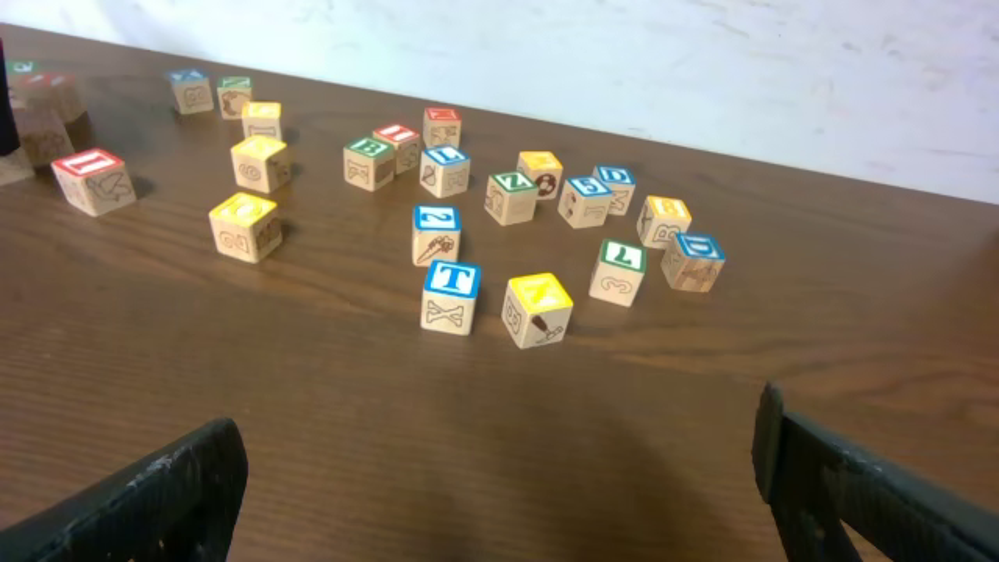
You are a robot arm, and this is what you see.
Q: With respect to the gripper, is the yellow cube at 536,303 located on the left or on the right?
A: Right
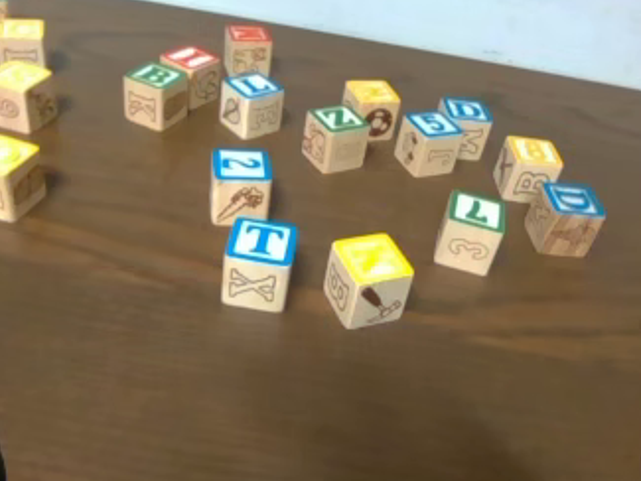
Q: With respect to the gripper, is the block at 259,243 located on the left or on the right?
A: Left
